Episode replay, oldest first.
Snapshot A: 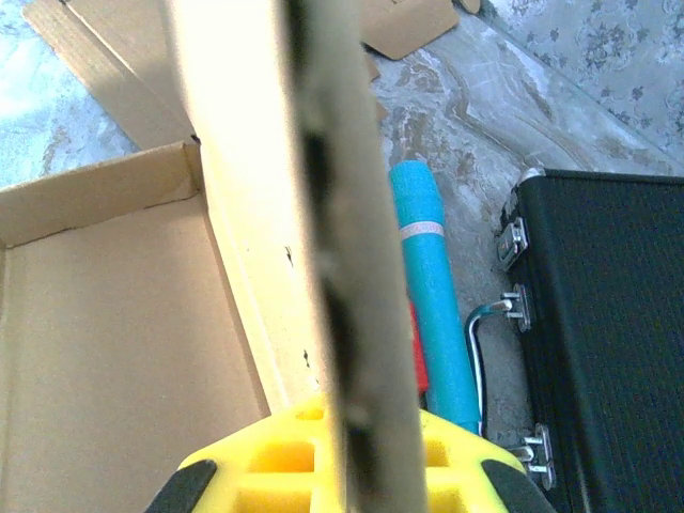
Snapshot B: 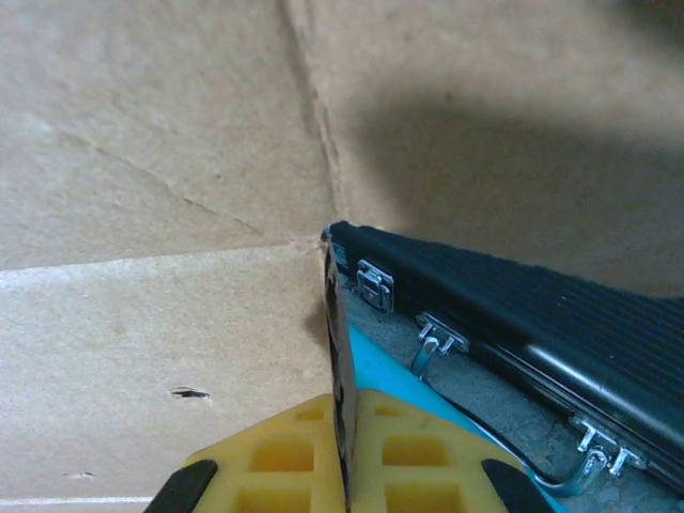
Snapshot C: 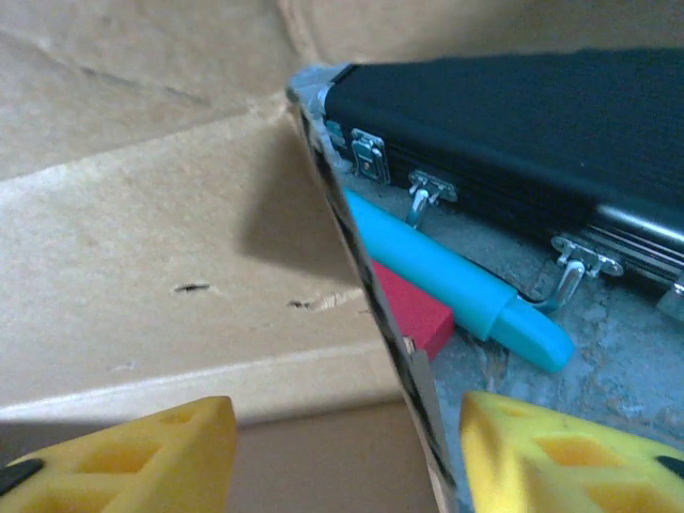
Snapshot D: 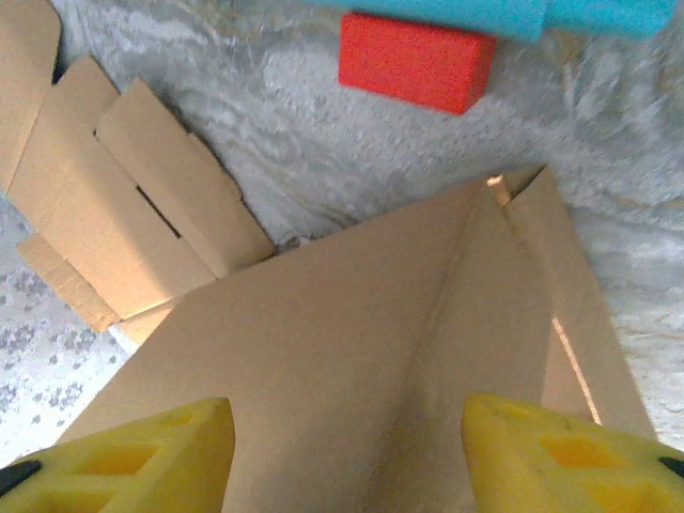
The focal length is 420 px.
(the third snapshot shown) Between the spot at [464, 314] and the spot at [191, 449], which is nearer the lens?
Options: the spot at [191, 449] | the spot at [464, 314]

the spot at [191, 449]

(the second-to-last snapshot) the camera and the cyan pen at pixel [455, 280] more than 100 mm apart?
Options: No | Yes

Yes

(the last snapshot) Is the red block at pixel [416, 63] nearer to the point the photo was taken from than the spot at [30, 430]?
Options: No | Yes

Yes

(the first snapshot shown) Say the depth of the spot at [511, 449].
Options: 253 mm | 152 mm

253 mm

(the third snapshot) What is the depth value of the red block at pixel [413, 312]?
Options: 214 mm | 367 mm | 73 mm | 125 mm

214 mm

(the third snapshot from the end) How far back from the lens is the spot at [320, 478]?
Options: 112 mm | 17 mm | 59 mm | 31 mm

59 mm

